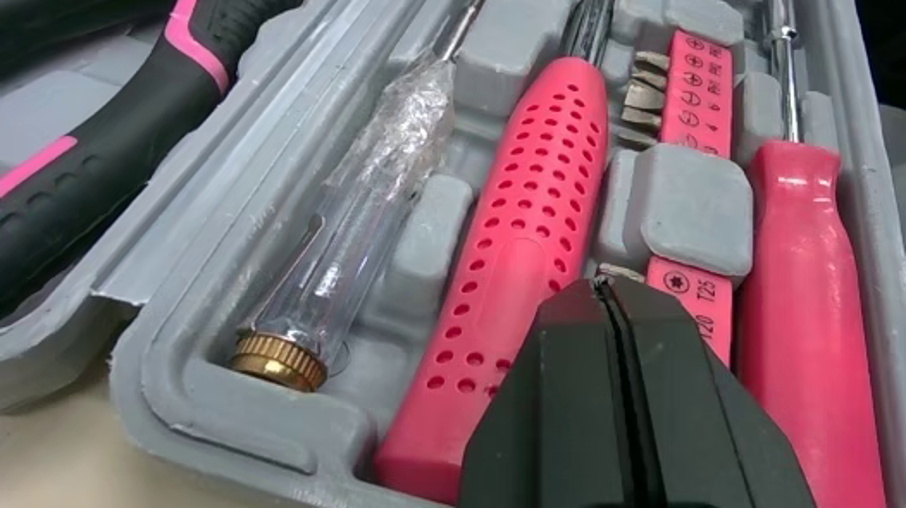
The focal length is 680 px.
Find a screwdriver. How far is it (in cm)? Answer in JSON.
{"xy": [801, 333], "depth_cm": 11.0}
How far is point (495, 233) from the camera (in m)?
0.117
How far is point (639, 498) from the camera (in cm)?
6.0
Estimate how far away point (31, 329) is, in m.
0.088
